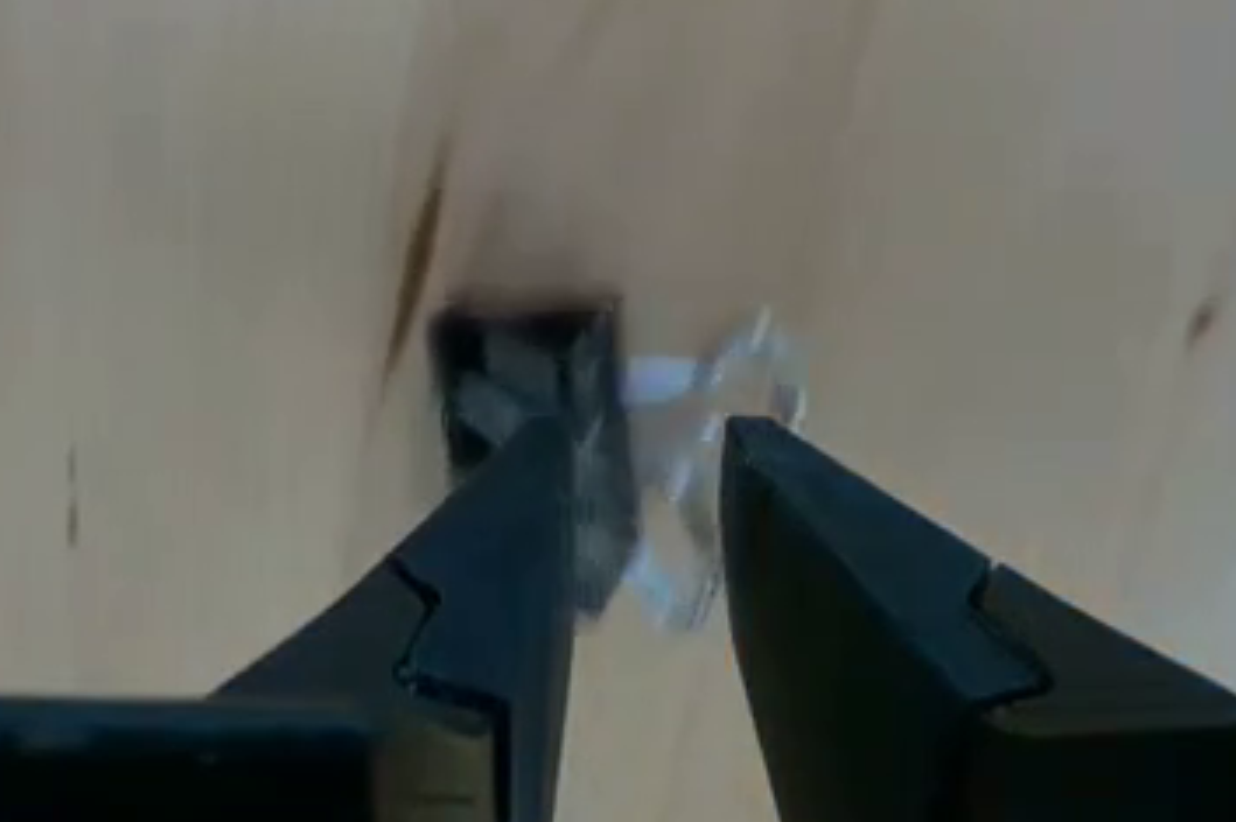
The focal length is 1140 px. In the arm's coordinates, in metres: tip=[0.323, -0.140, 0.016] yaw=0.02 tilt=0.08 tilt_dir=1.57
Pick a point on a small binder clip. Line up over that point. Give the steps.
Small binder clip: pixel (530, 358)
Where the gripper would land: (598, 384)
Error right in the image ≈ -0.007 m
Error up in the image ≈ 0.004 m
Image right, in the arm's axes = (cos(yaw), sin(yaw)) = (cos(0.02), sin(0.02)) = (1.000, 0.020)
Image up, in the arm's axes = (-sin(yaw), cos(yaw)) = (-0.020, 1.000)
Move = error right · image right + error up · image up = -0.007 · (1.000, 0.020) + 0.004 · (-0.020, 1.000) = (-0.007, 0.004) m
New position = tip + move = (0.323, -0.140) + (-0.007, 0.004) = (0.316, -0.136) m
Distance to move = √((-0.007)² + 0.004²) = 0.008 m
Lined up before moving (within 0.02 m)? 0.008 < 0.02, so yes
